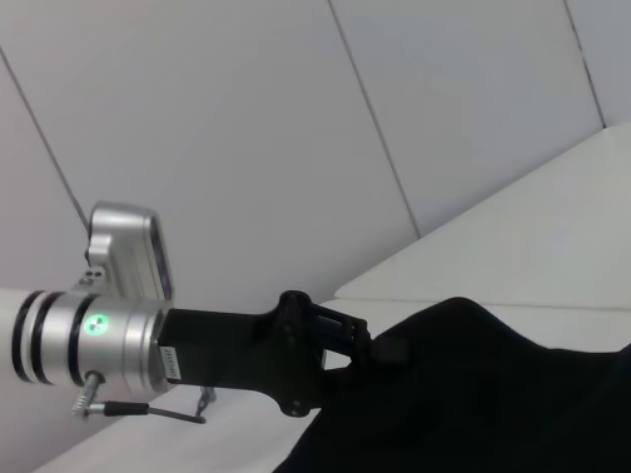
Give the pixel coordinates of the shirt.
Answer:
(512, 436)

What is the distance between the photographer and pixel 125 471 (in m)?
0.654

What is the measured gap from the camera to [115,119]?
850 mm

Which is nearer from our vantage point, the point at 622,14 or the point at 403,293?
the point at 403,293

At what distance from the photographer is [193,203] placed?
0.891m

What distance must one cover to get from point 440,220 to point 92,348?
2.172ft

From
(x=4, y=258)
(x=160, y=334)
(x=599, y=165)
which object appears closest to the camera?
(x=160, y=334)

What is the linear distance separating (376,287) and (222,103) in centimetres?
28.5

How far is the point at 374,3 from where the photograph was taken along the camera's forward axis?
99.9 centimetres

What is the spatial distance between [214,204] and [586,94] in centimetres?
62.8

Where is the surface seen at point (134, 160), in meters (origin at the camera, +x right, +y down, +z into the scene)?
(-0.204, -0.086, 0.860)

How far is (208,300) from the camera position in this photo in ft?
2.953

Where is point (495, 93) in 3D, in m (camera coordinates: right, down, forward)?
(0.258, -0.206, 1.093)

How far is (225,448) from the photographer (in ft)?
2.009

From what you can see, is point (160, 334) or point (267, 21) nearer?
point (160, 334)

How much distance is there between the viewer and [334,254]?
97.7cm

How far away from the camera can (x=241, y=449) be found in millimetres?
598

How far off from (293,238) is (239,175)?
0.345 feet
